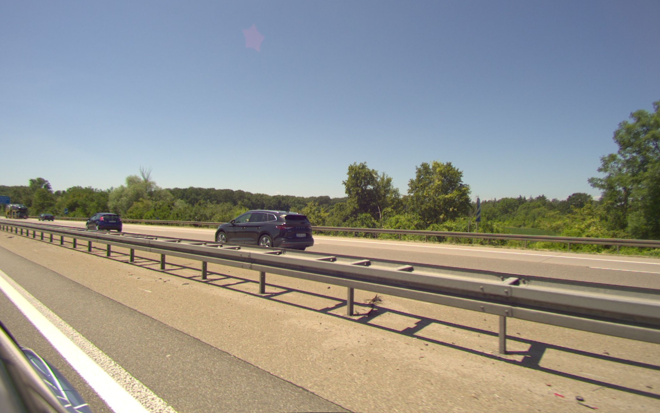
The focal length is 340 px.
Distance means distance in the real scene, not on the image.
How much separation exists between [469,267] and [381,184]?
80.6 feet

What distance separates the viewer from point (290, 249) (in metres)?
11.2

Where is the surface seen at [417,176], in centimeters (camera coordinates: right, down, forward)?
(830, -254, 3083)

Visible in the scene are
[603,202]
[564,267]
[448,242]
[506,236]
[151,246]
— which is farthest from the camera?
[603,202]

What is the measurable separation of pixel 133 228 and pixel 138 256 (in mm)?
14921

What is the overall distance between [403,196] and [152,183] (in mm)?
63449

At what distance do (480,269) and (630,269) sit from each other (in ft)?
17.6

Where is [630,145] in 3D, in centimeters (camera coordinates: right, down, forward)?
(1898, -361, 2130)

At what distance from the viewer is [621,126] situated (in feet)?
73.2

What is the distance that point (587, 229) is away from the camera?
78.9 ft

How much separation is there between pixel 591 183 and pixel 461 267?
2458cm

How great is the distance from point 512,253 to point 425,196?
1259cm

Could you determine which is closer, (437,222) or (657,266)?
(657,266)

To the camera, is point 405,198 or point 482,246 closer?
point 482,246

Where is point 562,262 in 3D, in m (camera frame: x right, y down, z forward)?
(8.78, 2.04, 12.65)

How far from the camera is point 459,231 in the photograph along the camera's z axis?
24.4m

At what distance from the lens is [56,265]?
31.2ft

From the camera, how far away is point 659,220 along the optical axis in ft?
67.1

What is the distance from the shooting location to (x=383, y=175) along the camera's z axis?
112 feet

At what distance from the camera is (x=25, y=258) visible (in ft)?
36.1

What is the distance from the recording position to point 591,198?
85.0 feet

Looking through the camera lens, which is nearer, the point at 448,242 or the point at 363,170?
the point at 448,242

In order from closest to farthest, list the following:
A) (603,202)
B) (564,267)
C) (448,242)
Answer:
(564,267), (448,242), (603,202)
